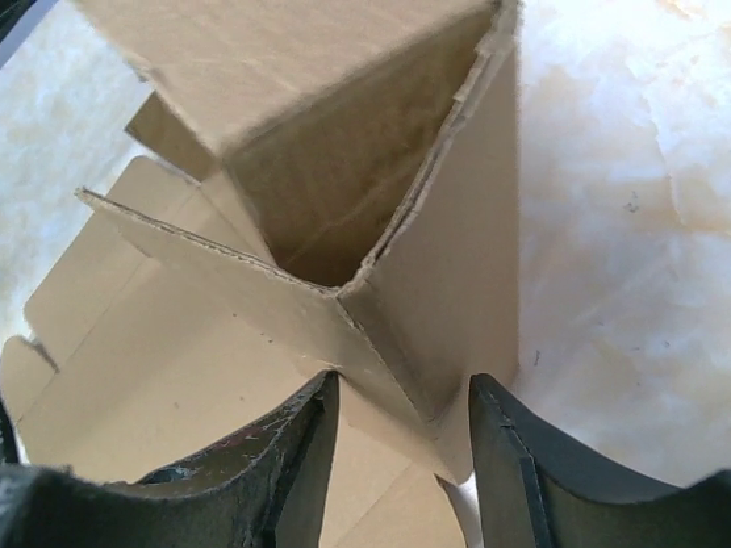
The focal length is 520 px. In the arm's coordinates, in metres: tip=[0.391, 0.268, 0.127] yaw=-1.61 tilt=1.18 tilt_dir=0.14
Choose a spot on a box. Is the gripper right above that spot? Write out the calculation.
Box: pixel (155, 371)
Where the gripper would land: (398, 389)
Gap right in the image ~ -0.226 m
Gap up in the image ~ 0.037 m
Image right, in the arm's axes = (cos(yaw), sin(yaw)) = (cos(-1.61), sin(-1.61)) = (-0.039, -0.999)
Image up, in the arm's axes = (-sin(yaw), cos(yaw)) = (0.999, -0.039)
Move = gap right * image right + gap up * image up = -0.226 * (-0.039, -0.999) + 0.037 * (0.999, -0.039) = (0.046, 0.224) m
New position = tip + move = (0.391, 0.268) + (0.046, 0.224) = (0.437, 0.492) m
Length of the move = sqrt(0.046**2 + 0.224**2) = 0.229 m
Lined up (within 0.02 m)? 0.229 >= 0.02, so no
